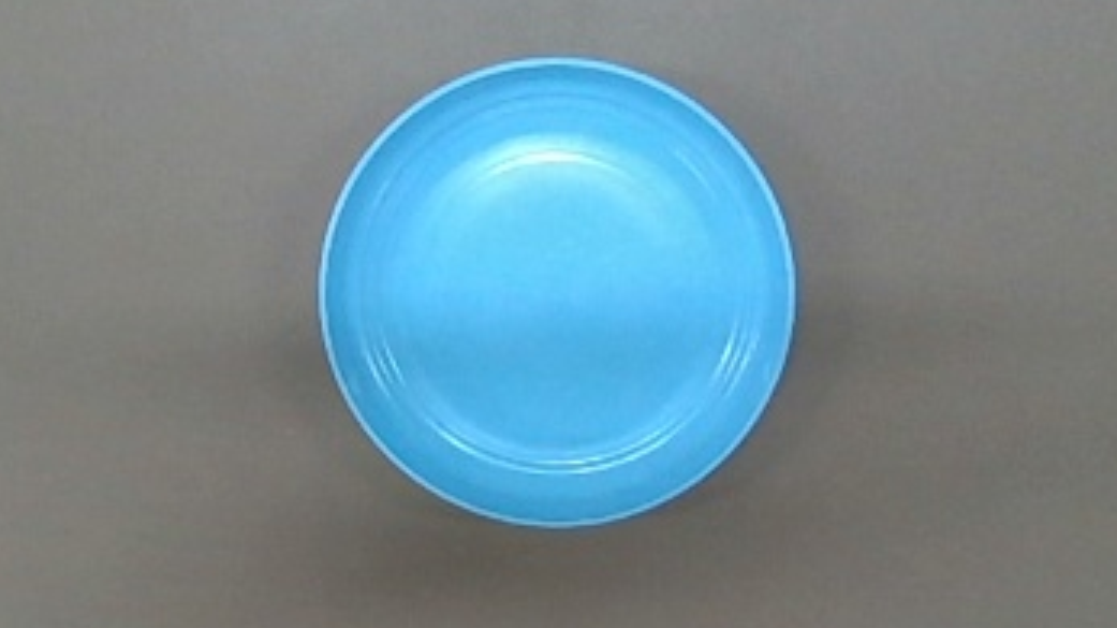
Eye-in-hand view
Is the blue plate more than 5 inches wide, edge to edge?
Answer: yes
Estimate how far from the lens the blue plate is. Use a full sentence.
Answer: Measured from the camera, the blue plate is 21.0 inches away.
